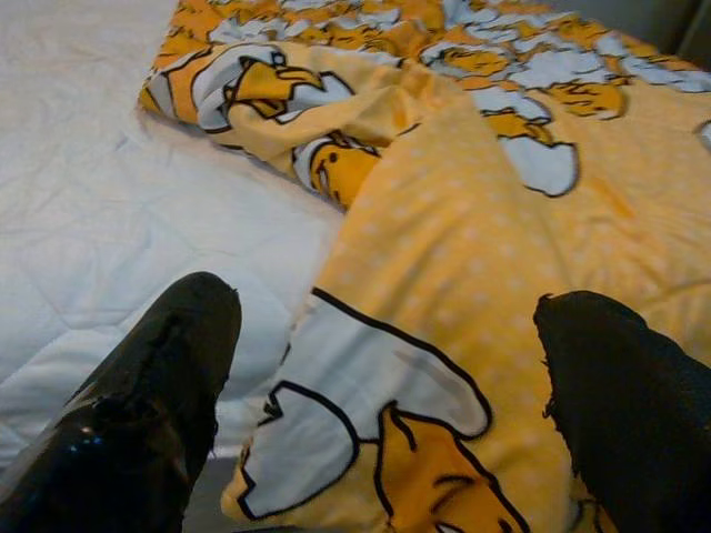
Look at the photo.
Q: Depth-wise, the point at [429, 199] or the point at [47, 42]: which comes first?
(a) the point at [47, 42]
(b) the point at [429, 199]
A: b
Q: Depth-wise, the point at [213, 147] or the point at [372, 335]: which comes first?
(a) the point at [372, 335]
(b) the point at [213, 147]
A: a
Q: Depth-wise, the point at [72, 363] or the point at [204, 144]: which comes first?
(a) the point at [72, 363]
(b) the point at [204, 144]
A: a
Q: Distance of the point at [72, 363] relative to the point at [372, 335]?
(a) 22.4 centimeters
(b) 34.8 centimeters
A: a
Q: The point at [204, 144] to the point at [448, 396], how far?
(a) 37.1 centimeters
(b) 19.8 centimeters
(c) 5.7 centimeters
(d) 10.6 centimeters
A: a
